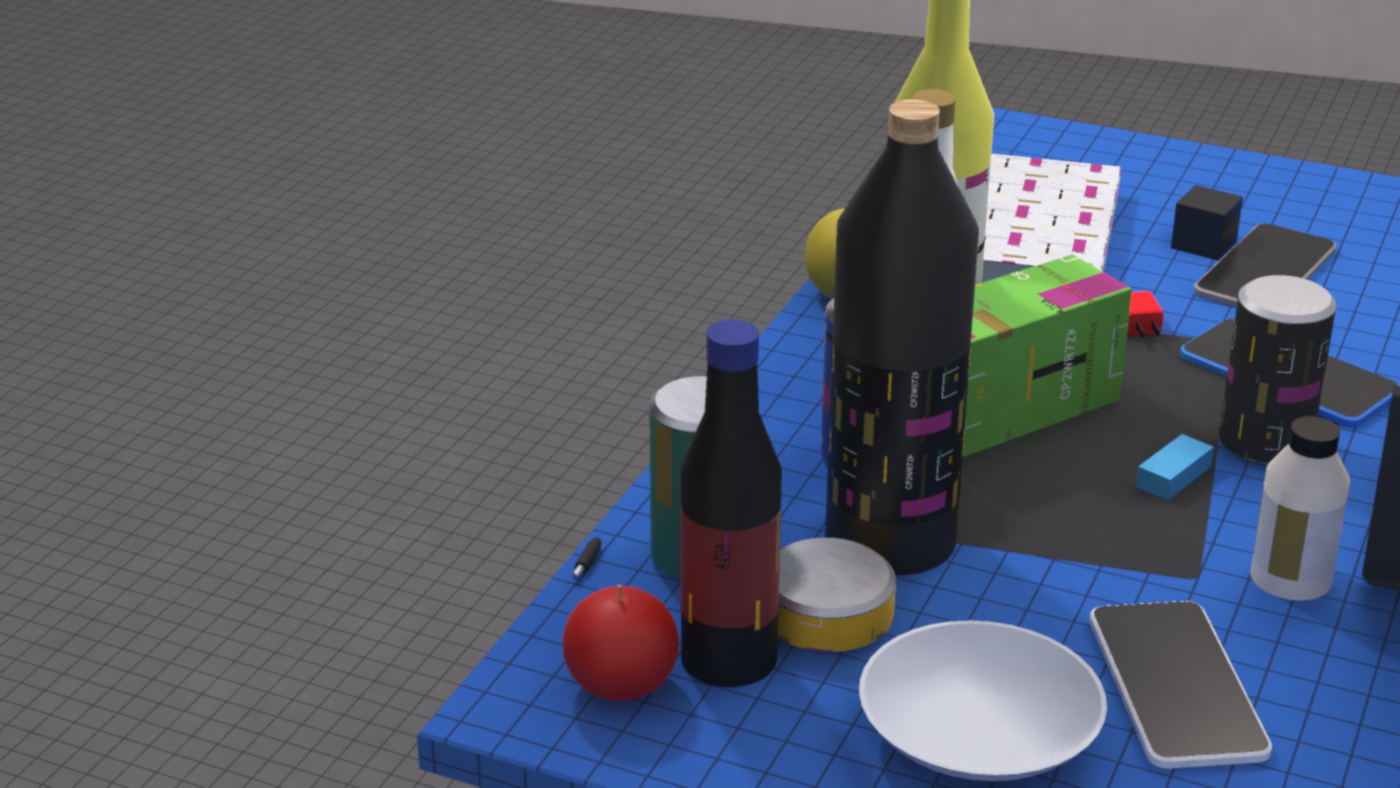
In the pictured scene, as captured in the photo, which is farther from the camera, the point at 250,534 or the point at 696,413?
the point at 250,534

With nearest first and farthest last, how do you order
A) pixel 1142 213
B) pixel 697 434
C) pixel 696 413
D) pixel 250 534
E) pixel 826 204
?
pixel 697 434 < pixel 696 413 < pixel 1142 213 < pixel 250 534 < pixel 826 204

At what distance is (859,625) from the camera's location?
54.57 inches

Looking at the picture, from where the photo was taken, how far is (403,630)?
2467 millimetres

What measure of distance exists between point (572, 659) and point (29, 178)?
238.6cm

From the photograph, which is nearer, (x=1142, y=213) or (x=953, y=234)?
(x=953, y=234)

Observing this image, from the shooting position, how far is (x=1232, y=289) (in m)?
1.80

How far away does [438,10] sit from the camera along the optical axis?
408.0cm

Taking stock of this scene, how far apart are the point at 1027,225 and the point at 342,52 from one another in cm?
228.5

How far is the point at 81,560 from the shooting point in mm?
2581

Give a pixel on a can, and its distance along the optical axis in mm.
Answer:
[833,596], 1390 mm

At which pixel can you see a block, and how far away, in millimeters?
(1206, 222), 1848 millimeters

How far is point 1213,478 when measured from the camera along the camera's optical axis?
1.57 metres

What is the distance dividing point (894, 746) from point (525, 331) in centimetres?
182.5

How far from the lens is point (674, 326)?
10.047 ft

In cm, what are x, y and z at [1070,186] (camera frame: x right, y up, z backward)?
(31.6, 17.7, -191.6)

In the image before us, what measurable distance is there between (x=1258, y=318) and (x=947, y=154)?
242mm

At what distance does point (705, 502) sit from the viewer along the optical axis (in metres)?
1.30

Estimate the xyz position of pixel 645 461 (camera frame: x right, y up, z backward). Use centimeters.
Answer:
(-6.7, -8.3, -276.7)
